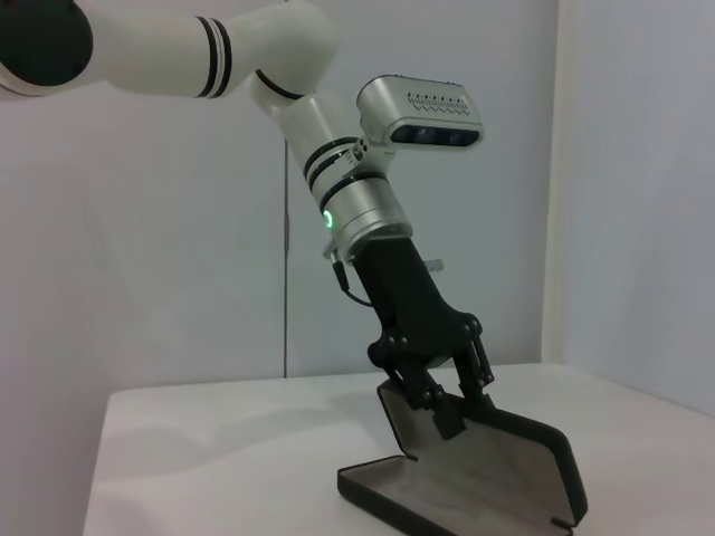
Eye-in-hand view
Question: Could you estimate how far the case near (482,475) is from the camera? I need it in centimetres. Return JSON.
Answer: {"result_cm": 42.8}

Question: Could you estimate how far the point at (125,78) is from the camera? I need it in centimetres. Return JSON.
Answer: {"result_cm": 39.8}

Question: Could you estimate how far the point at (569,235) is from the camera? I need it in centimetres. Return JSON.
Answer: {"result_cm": 87.0}

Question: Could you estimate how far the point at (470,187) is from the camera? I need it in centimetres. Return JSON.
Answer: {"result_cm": 84.2}

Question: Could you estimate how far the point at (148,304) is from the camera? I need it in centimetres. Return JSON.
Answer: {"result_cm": 71.8}

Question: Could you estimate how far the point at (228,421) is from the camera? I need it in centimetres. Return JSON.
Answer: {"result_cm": 62.9}

